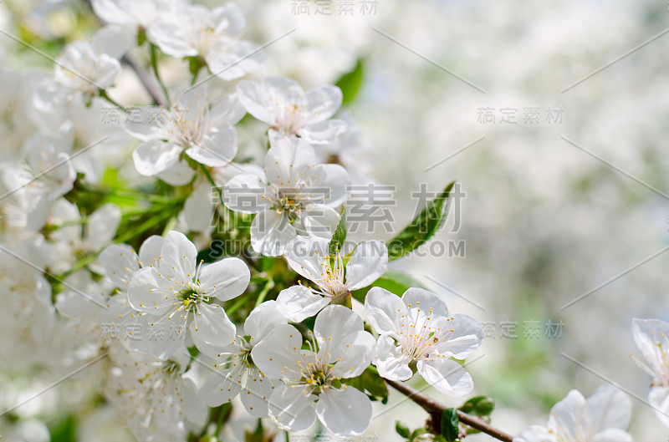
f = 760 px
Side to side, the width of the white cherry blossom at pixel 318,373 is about 2.5 cm.
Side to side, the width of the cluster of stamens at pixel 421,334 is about 1.2 cm.
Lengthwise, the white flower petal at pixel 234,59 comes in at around 1.5 cm.
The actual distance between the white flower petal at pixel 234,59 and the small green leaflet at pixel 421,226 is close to 6.6 cm.
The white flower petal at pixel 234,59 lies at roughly 19.8 cm from the camera.
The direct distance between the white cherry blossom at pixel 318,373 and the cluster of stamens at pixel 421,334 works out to 2.3 cm.
